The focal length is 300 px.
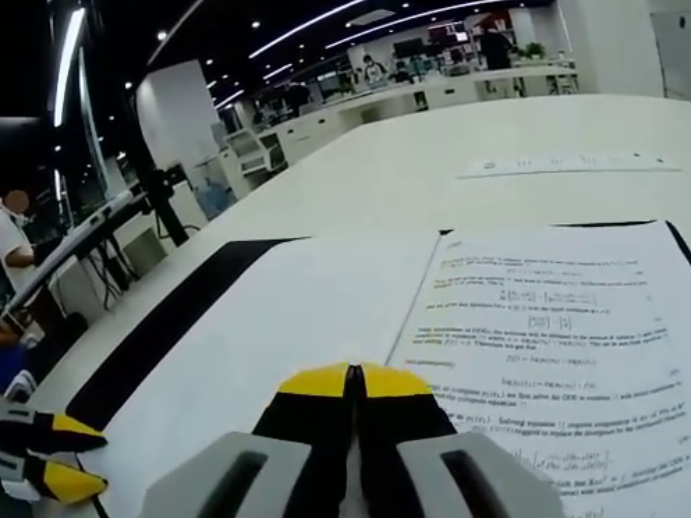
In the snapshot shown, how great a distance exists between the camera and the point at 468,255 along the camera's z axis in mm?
175

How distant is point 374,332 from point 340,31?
21.139 feet

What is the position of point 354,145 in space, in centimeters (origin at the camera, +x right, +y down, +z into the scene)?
(2.1, -27.0, 66.5)

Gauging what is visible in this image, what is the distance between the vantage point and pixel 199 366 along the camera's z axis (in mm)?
181

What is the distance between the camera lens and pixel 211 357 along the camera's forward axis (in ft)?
0.614

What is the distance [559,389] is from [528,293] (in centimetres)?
5.9

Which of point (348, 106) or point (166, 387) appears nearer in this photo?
point (166, 387)

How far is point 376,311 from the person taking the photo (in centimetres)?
16.8

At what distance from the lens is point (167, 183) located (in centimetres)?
50.0

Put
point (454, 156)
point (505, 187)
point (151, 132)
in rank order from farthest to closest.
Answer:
point (151, 132) → point (454, 156) → point (505, 187)

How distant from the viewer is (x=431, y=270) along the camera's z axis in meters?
0.178

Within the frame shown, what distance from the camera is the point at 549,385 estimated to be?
0.292ft

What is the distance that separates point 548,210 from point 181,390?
1.001 ft

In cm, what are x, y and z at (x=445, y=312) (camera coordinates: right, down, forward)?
(5.2, 2.8, 14.6)

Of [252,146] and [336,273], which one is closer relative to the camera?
[336,273]

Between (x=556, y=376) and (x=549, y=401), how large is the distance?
12mm

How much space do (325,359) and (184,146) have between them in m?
4.652

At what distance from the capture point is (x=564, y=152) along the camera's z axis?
271mm

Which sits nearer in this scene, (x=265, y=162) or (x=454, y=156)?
(x=454, y=156)

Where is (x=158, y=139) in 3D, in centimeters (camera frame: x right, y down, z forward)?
(-295.4, -181.2, 365.4)

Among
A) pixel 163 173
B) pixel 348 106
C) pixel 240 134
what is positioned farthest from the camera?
pixel 240 134

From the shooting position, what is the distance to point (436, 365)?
122 millimetres

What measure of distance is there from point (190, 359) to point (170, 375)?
0.070ft
